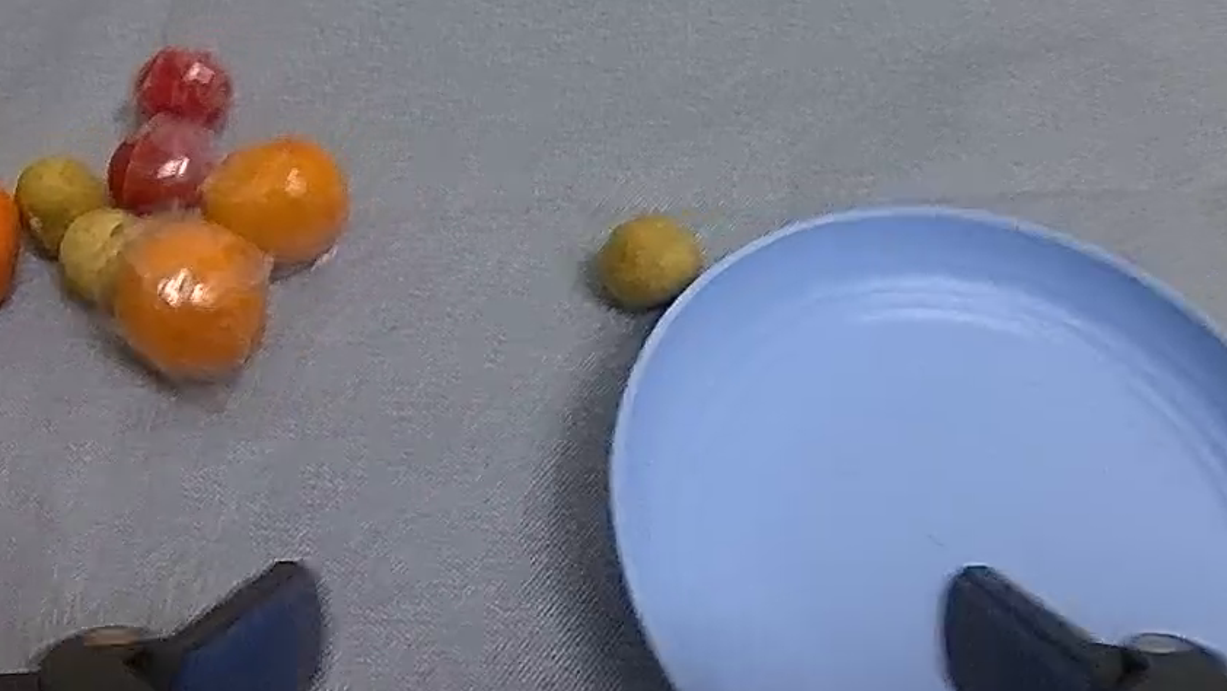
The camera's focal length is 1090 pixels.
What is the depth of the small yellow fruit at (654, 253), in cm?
29.6
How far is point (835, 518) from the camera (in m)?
0.256
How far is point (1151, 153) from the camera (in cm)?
38.5
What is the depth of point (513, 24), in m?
0.386
